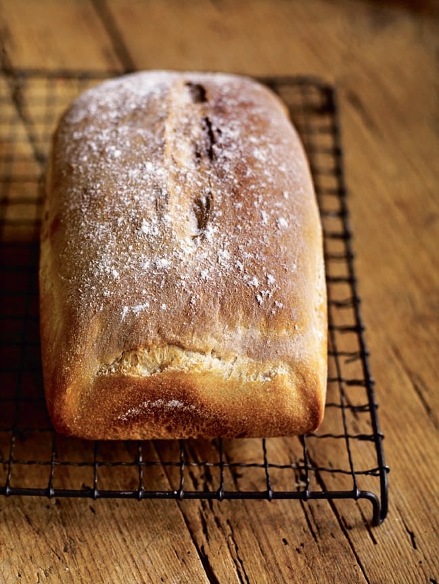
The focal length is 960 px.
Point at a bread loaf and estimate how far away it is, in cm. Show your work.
Position in the image: (180, 263)
Edges: (170, 71), (191, 434)
Size in the image = √((191 - 170)² + (434 - 71)²) = 364 px
Actual size ≈ 17.0 cm
Depth = focal length · actual size / size in the image = 960 · 17.0 / 364 = 44.8 cm
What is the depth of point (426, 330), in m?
0.547
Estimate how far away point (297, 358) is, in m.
0.439
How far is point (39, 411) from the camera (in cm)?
49.1
